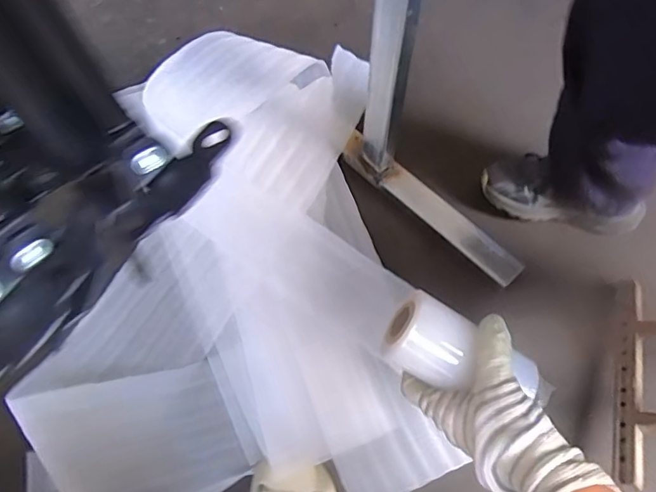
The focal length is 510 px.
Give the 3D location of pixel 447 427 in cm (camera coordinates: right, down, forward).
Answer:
(8.1, 12.2, 34.1)

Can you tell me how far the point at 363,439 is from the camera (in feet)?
2.188

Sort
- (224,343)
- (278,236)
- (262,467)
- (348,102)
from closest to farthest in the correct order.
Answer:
1. (262,467)
2. (224,343)
3. (278,236)
4. (348,102)

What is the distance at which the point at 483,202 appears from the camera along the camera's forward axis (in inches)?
33.26

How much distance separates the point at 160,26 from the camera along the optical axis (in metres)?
1.066

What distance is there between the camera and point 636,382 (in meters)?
0.681

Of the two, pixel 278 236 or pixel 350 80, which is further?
pixel 350 80

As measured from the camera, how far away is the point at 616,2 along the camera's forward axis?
19.27 inches

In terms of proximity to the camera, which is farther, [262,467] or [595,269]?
[595,269]

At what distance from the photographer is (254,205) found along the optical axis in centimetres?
82.9

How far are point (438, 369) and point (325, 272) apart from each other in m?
0.438

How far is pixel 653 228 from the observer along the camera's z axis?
2.615 ft

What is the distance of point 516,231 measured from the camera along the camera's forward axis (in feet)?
2.713

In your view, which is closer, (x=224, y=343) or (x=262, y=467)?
(x=262, y=467)

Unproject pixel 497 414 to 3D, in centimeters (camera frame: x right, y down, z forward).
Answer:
(10.4, 10.4, 31.2)

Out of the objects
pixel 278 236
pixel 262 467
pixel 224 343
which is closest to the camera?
pixel 262 467

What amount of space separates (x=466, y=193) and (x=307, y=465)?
19.57 inches

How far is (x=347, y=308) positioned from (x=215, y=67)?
437mm

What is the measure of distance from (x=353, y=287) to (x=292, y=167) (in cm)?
23.4

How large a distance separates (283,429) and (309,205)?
1.156 ft

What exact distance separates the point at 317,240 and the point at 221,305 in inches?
7.13

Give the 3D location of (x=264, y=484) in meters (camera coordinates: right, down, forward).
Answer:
(-0.079, 0.297, 0.631)

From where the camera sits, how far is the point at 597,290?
768 mm
